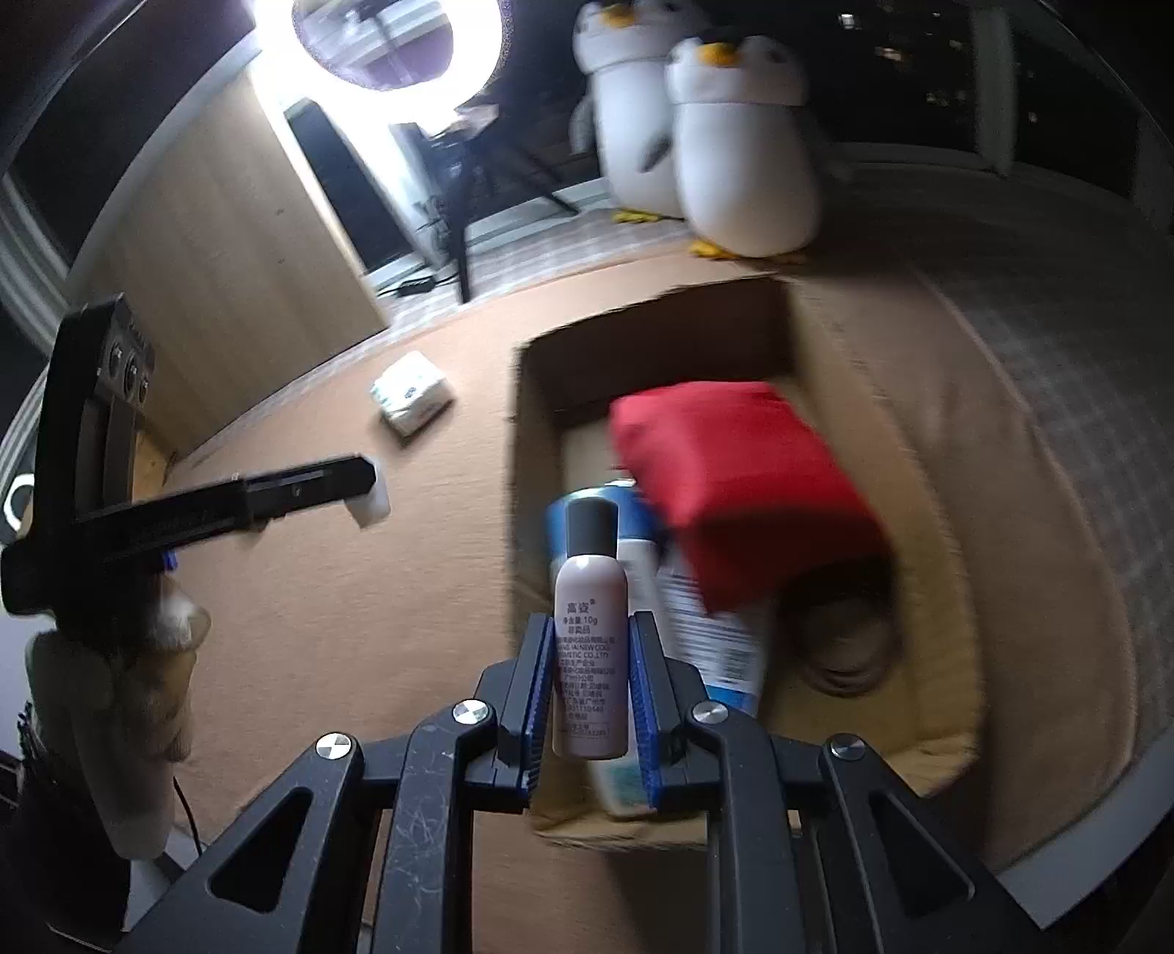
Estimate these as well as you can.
Query: Tell me how wide the small white bottle at (593, 581) is.
Result: Approximately 17mm
Query: Which of the red pouch or the cardboard box at (743, 329) is the shorter distance from the camera?
Result: The red pouch
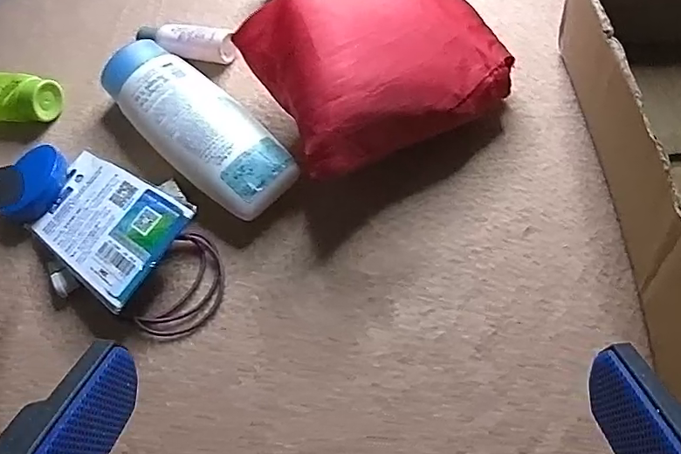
Query: Tell me how wide the white bottle at (191, 122) is.
Result: Approximately 45mm
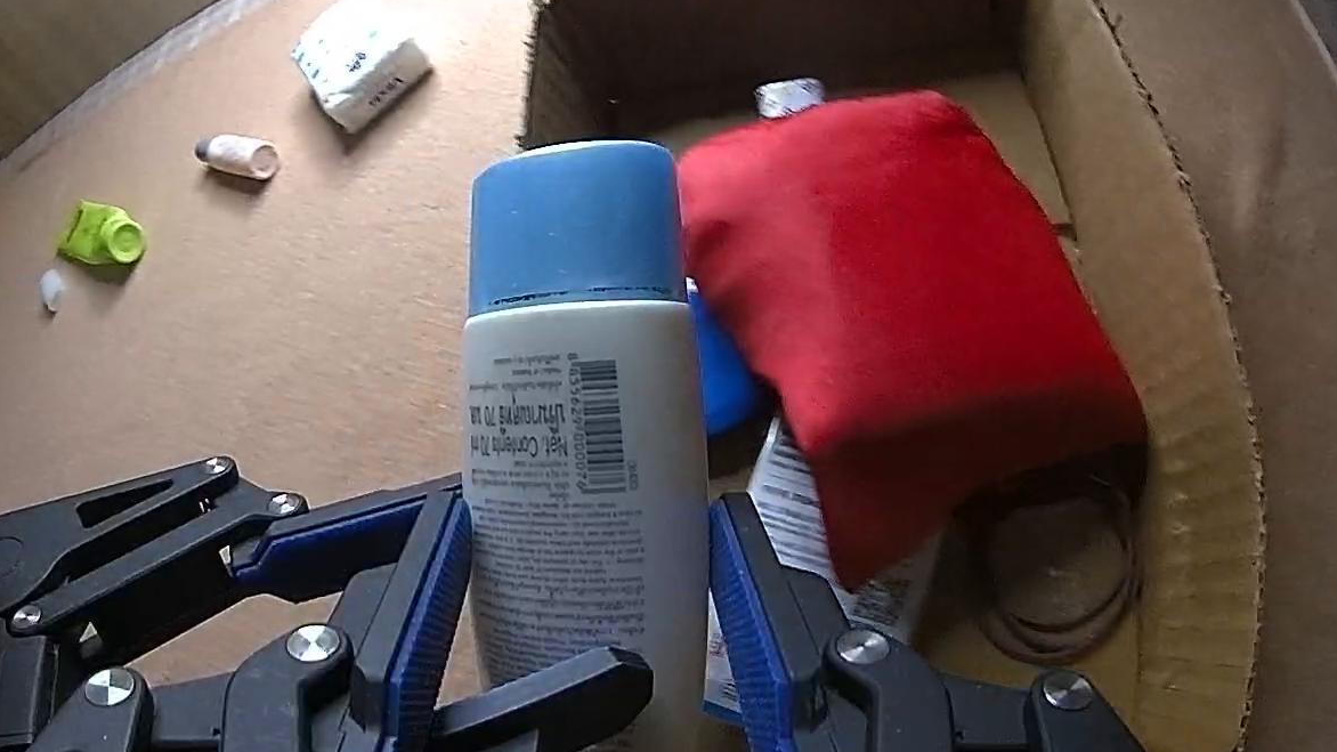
Query: Tell me how wide the blue cap at (584, 220) is.
Result: Approximately 37mm
